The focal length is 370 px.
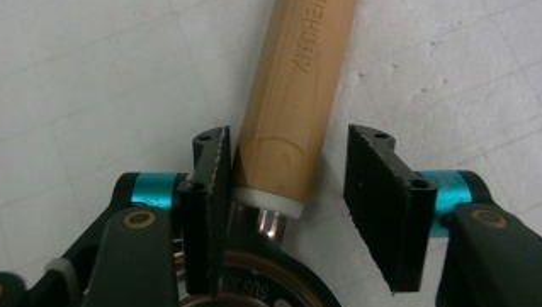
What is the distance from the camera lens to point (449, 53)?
0.117 metres

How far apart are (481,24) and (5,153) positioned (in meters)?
0.154

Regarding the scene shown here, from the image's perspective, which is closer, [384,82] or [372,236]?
[372,236]

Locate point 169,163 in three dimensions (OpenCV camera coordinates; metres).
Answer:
(-0.031, 0.003, 0.110)

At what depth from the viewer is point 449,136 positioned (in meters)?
0.113

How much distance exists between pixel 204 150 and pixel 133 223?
0.074ft

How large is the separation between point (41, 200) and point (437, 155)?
119 mm

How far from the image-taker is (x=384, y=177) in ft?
0.248

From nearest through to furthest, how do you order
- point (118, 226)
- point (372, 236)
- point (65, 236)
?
point (118, 226)
point (372, 236)
point (65, 236)

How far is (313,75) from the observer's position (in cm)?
9.7

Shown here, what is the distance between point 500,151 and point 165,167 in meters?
0.099

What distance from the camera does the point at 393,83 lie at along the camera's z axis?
0.376 feet

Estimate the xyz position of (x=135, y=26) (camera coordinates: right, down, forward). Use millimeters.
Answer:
(-44, -41, 115)

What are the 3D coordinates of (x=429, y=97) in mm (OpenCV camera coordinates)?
(48, -17, 114)

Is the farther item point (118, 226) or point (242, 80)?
point (242, 80)

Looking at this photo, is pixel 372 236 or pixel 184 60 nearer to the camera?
pixel 372 236

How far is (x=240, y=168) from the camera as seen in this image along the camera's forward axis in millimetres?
84

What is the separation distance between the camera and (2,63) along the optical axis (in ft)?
0.369

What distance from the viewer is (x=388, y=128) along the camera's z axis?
11.3cm

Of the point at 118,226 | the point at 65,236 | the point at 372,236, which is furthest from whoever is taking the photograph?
the point at 65,236

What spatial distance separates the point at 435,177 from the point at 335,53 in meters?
0.043

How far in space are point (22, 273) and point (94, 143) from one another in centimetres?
4.3

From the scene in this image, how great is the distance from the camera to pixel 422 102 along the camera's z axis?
4.49 inches
